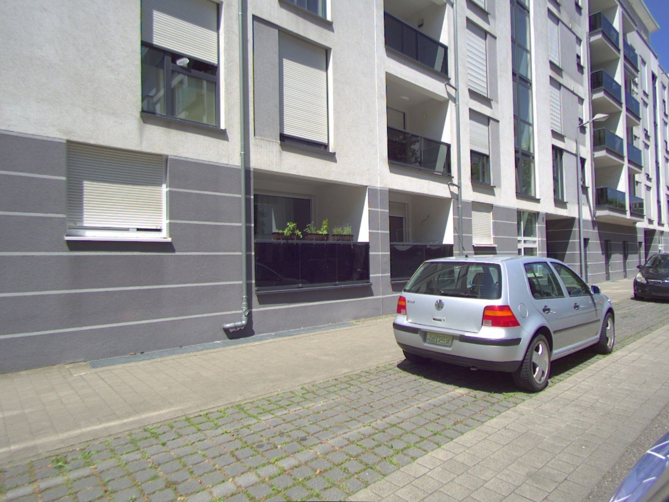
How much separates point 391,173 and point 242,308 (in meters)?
5.06

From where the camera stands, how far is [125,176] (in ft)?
20.8

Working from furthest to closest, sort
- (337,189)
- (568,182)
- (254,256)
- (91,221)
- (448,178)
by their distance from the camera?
(568,182) → (448,178) → (337,189) → (254,256) → (91,221)

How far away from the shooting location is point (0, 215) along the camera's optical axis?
204 inches

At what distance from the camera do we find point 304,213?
38.4 feet

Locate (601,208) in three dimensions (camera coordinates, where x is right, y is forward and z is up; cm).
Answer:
(1311, 2061, 198)

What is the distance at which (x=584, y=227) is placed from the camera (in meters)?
19.0

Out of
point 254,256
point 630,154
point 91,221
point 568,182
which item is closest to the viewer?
point 91,221

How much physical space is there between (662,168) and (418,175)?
30.5 m

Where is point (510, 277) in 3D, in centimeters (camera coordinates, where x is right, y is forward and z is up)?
(191, 455, -28)

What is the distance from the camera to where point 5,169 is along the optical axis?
17.1ft

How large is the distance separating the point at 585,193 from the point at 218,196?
1863cm

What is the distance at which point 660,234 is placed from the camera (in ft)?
97.2

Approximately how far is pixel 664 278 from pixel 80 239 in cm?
1500

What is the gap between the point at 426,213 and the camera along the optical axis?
12914mm

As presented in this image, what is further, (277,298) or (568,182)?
(568,182)

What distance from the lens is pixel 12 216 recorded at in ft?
17.3

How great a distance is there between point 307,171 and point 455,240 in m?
5.64

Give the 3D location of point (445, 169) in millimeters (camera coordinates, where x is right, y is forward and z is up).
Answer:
(3290, 12337, 2328)

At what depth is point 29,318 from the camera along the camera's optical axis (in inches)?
210

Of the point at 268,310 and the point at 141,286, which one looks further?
the point at 268,310

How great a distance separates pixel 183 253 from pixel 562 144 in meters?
17.1

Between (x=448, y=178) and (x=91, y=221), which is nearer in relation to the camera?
(x=91, y=221)
